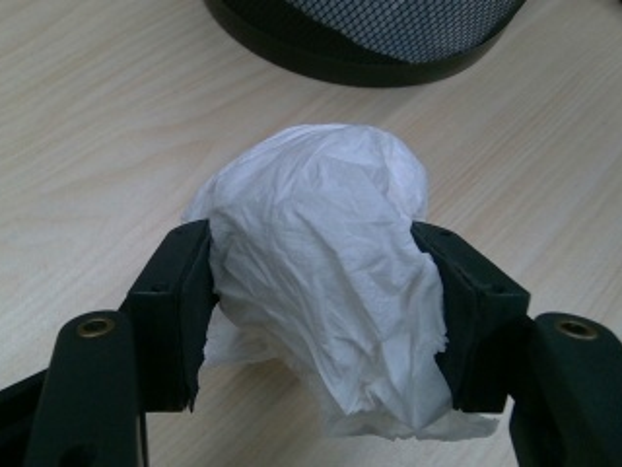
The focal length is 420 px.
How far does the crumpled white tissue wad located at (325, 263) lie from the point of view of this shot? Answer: 8.5 centimeters from the camera.
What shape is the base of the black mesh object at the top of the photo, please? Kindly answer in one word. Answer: Round
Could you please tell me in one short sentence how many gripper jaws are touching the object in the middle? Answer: Two gripper jaws are touching it.
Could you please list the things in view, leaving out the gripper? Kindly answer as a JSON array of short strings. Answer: ["crumpled white tissue", "black mesh container", "light wood-grain surface"]
